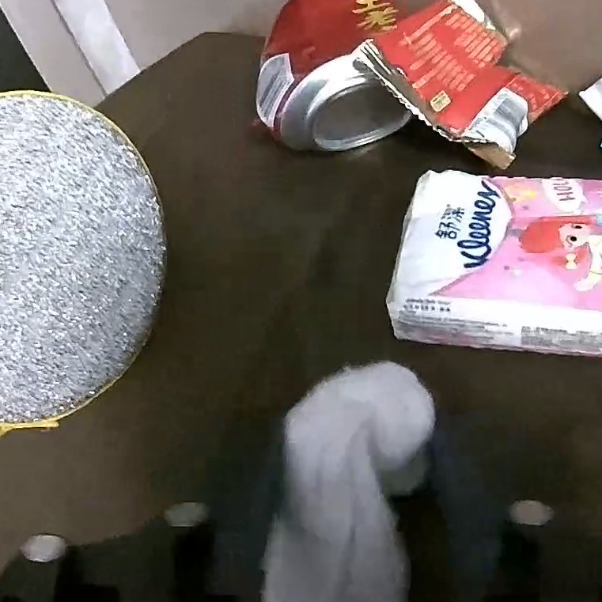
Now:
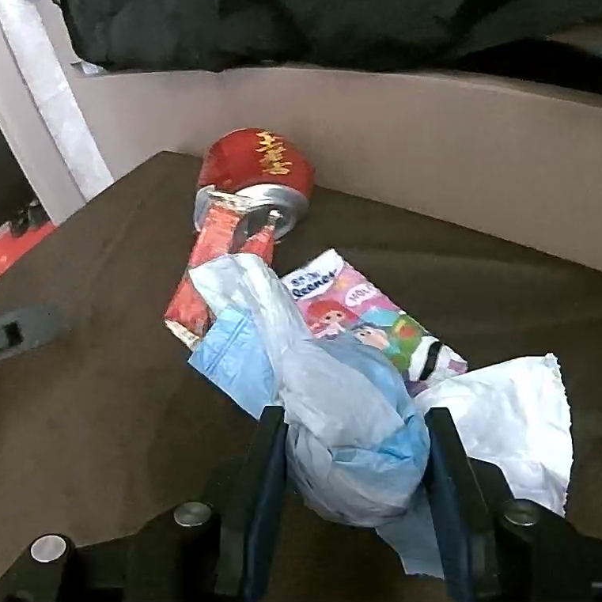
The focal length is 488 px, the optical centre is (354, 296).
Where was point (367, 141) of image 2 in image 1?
[520, 3]
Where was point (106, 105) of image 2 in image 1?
out of view
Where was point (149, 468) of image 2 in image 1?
hidden
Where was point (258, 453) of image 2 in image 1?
on the gripper
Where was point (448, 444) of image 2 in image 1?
on the gripper
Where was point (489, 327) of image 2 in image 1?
out of view
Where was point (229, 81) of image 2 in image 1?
out of view
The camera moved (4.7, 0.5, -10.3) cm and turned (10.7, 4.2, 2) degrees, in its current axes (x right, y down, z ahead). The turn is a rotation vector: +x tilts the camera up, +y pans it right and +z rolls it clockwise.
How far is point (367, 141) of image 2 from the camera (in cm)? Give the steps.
Match in image 1: (520, 3)
Lens distortion: too large to triangulate
Estimated depth ≈ 30.7 cm
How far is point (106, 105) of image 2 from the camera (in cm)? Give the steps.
Match in image 1: out of view, so can't triangulate
Estimated depth ≈ 59.8 cm
